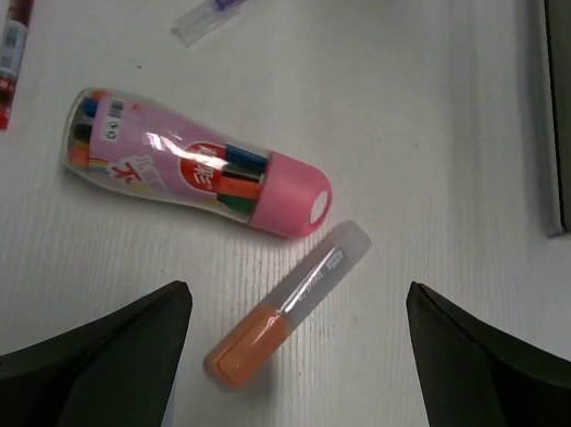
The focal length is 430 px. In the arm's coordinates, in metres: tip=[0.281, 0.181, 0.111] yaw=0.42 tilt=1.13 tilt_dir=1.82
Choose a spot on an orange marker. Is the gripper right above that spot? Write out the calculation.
Orange marker: pixel (261, 333)
Spot straight below the gripper: (247, 309)
Gap right in the image ≈ 0.005 m
Gap up in the image ≈ -0.013 m
Image right, in the arm's axes = (cos(yaw), sin(yaw)) = (cos(0.42), sin(0.42)) = (0.913, 0.408)
Image up, in the arm's axes = (-sin(yaw), cos(yaw)) = (-0.408, 0.913)
Move = gap right × image right + gap up × image up = 0.005 × (0.913, 0.408) + (-0.013) × (-0.408, 0.913) = (0.010, -0.010) m
Goal = tip + move = (0.281, 0.181) + (0.010, -0.010) = (0.291, 0.171) m
Distance to move = √(0.010² + (-0.010)²) = 0.014 m
Lined up (within 0.02 m)? 0.014 < 0.02, so yes
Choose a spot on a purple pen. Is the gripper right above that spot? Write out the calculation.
Purple pen: pixel (214, 11)
Spot straight below the gripper: (247, 309)
Gap right in the image ≈ -0.030 m
Gap up in the image ≈ 0.184 m
Image right, in the arm's axes = (cos(yaw), sin(yaw)) = (cos(0.42), sin(0.42)) = (0.913, 0.408)
Image up, in the arm's axes = (-sin(yaw), cos(yaw)) = (-0.408, 0.913)
Move = gap right × image right + gap up × image up = -0.030 × (0.913, 0.408) + 0.184 × (-0.408, 0.913) = (-0.102, 0.156) m
Goal = tip + move = (0.281, 0.181) + (-0.102, 0.156) = (0.179, 0.337) m
Distance to move = √((-0.102)² + 0.156²) = 0.186 m
Lined up (within 0.02 m)? 0.186 ≥ 0.02, so no
